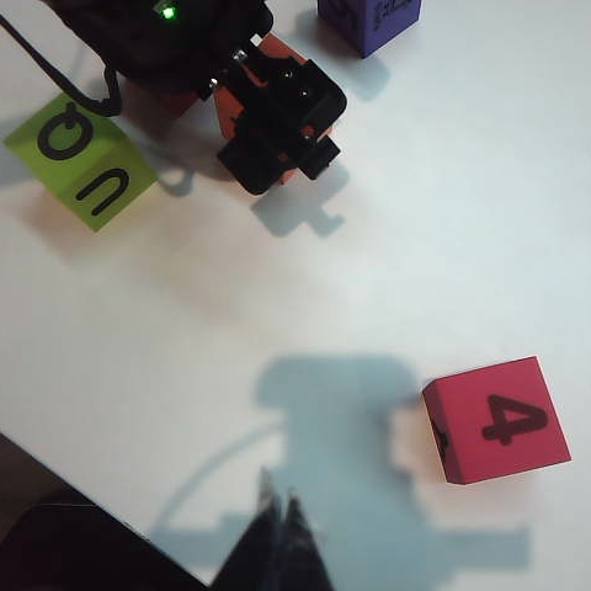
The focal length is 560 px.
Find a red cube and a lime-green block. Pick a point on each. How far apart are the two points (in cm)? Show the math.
Red cube: pixel (495, 427), depth ≈ 26.2 cm
Lime-green block: pixel (83, 156), depth ≈ 30.9 cm
Gap across the image ≈ 25.4 cm
Depth gap = 30.9 − 26.2 = 4.7 cm
Distance = √(gap across the image² + depth gap²) = √(25.4² + 4.7²) = 25.8 cm
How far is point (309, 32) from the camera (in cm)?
39.1
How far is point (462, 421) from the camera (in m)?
0.263
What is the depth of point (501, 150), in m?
0.360
